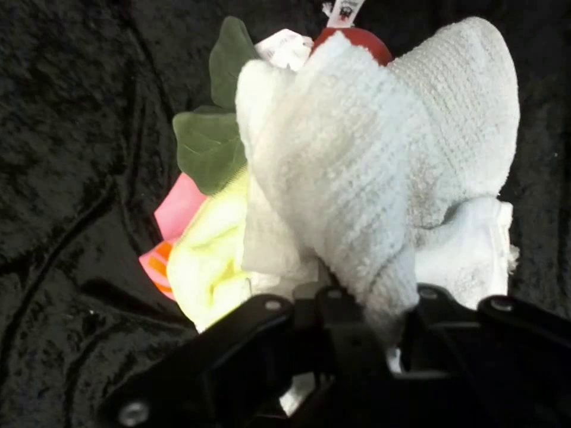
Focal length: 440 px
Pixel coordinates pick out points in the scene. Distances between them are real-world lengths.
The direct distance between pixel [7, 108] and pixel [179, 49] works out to 16 centimeters.
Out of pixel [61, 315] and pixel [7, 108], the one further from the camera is pixel [61, 315].
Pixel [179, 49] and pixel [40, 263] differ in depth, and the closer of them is pixel [179, 49].
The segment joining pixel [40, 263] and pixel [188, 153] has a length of 20 centimeters.
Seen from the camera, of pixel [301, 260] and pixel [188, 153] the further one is pixel [188, 153].
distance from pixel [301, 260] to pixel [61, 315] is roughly 37 centimeters
